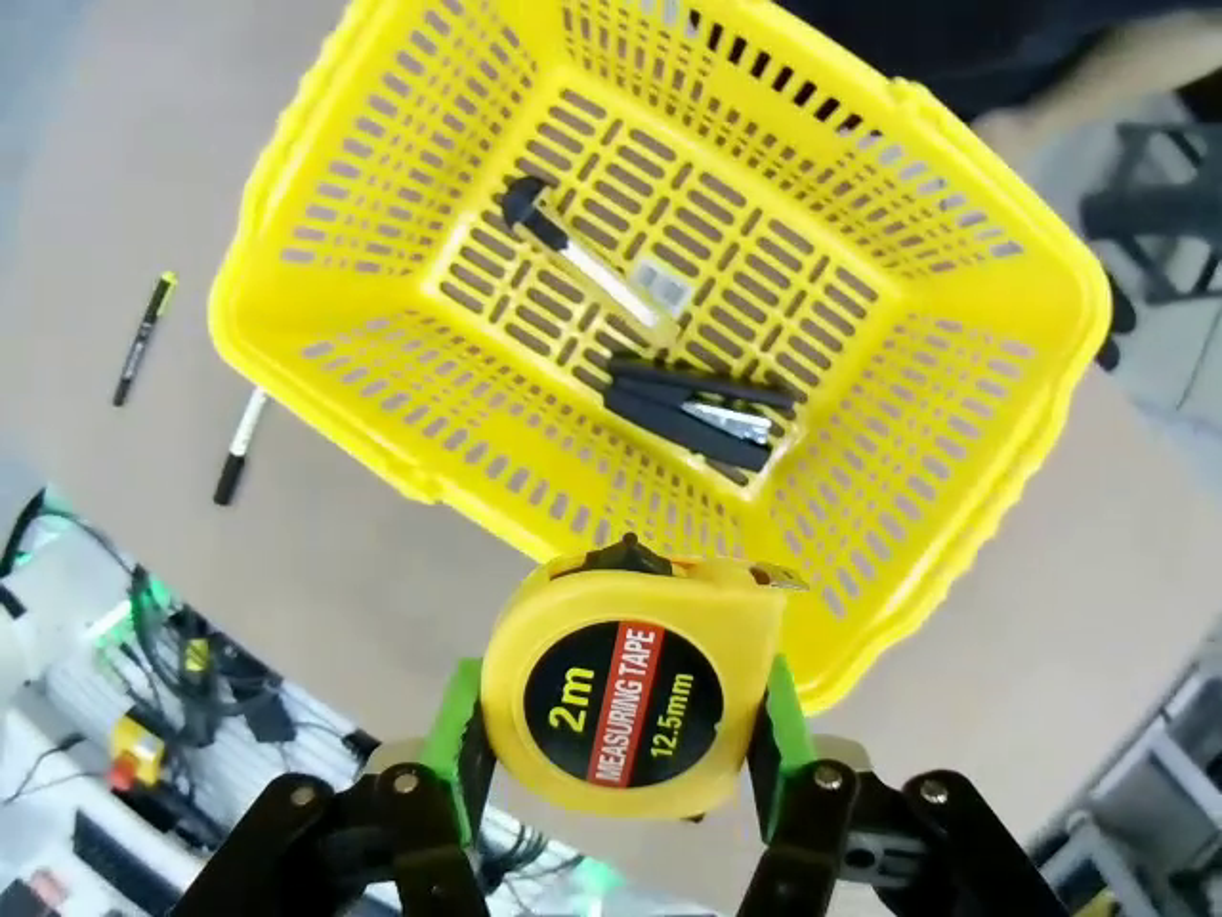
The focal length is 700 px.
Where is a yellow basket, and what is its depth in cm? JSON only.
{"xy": [863, 266], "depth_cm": 42.4}
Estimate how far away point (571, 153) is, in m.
0.419
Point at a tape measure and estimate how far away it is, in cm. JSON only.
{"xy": [631, 658], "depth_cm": 11.9}
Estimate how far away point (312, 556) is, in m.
0.516
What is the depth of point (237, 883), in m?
0.073
